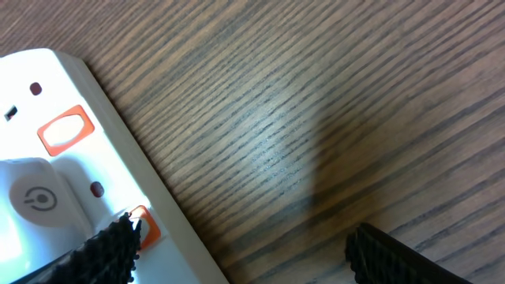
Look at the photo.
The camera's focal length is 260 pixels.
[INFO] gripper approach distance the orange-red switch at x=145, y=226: 0.010m
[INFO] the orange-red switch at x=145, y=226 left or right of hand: left
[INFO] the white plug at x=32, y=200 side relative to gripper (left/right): left
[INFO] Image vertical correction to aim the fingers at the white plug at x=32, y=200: up
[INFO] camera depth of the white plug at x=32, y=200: 0.083m
